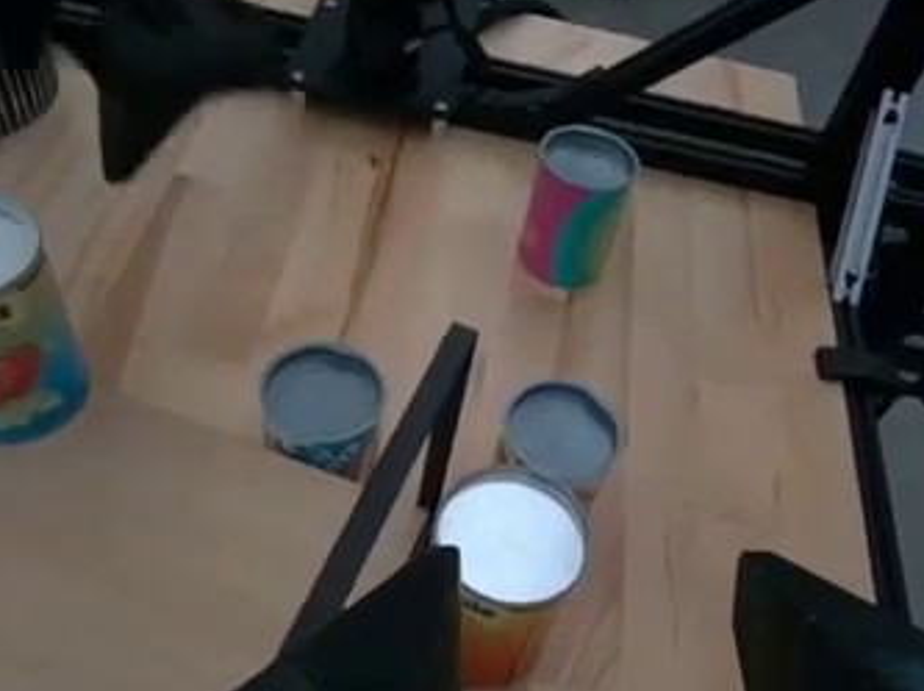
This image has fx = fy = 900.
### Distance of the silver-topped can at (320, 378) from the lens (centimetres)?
~47.2 centimetres

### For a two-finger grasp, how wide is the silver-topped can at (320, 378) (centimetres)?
~6.0 centimetres

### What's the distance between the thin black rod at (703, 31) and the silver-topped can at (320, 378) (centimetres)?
~38.2 centimetres

